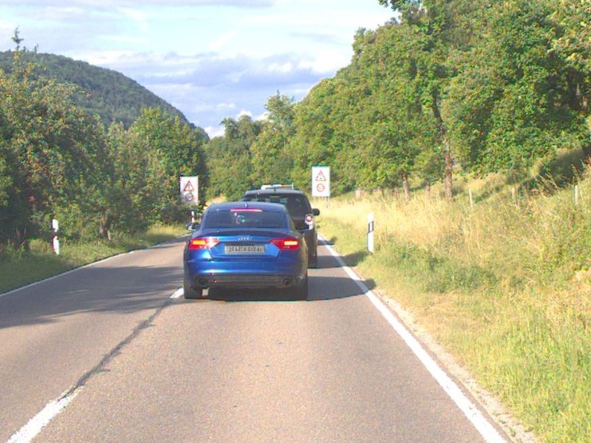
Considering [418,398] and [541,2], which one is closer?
[418,398]

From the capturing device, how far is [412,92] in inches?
1637

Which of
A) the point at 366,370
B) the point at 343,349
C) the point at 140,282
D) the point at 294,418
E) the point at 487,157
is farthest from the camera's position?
the point at 487,157

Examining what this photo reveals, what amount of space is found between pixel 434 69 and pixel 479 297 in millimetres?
25647

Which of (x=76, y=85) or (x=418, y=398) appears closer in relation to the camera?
(x=418, y=398)

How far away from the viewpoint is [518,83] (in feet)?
119

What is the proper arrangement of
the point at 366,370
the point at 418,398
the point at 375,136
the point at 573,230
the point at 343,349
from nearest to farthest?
the point at 418,398
the point at 366,370
the point at 343,349
the point at 573,230
the point at 375,136

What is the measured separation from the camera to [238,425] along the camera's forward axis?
7.78m

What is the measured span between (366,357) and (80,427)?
4066 millimetres

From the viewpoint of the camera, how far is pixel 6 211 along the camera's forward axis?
31721mm

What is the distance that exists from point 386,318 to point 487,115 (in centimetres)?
2446

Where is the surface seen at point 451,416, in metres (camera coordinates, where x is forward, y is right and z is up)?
(8.15, 1.09, -1.30)

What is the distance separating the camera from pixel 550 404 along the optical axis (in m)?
8.06

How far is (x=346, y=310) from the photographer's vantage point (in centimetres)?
1578

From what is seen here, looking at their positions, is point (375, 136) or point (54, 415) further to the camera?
point (375, 136)

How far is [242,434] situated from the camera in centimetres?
749

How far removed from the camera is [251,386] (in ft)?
30.5

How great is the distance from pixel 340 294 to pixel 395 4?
86.1 ft

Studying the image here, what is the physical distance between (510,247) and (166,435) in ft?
47.7

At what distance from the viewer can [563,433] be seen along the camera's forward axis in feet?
23.9

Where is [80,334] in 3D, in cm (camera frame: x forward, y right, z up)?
(1316, -240, -120)

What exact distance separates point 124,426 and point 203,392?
135 cm

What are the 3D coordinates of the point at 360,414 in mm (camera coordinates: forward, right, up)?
(8264, 460, -1297)
